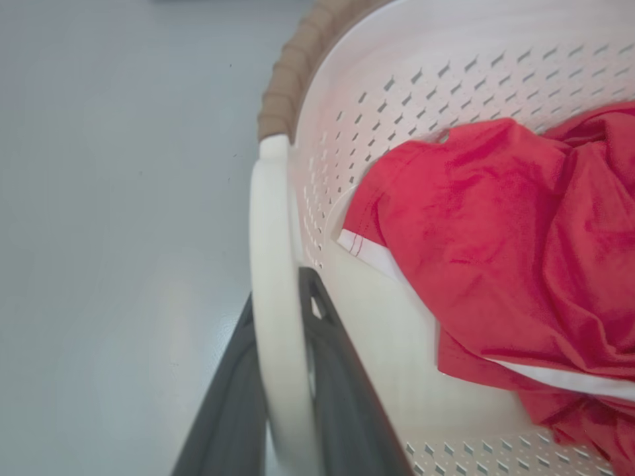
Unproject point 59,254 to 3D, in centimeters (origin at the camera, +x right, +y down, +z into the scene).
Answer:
(-18.5, 1.2, 21.4)

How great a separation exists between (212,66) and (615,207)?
0.266 m

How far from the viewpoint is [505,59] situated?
142 millimetres

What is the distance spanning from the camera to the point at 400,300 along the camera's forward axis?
0.225 metres

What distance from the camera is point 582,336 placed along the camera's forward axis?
7.05 inches

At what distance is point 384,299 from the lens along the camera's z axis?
0.224 meters

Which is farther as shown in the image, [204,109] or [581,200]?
[204,109]

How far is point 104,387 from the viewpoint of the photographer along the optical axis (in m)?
0.210

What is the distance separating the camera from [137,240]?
218 millimetres

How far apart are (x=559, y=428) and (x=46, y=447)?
1.093 ft

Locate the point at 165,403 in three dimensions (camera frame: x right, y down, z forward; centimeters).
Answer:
(-10.3, 11.2, 21.2)

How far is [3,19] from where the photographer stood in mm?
224

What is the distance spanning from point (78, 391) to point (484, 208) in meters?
0.295

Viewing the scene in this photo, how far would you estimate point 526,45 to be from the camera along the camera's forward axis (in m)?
0.136

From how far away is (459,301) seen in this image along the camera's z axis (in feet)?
0.658

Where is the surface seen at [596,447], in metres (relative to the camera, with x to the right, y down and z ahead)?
(0.153, 0.116, 0.182)

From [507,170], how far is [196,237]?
0.205 metres

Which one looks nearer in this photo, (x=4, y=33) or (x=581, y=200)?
(x=581, y=200)

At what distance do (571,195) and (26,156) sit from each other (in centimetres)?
36.1

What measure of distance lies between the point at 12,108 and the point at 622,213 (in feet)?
1.324
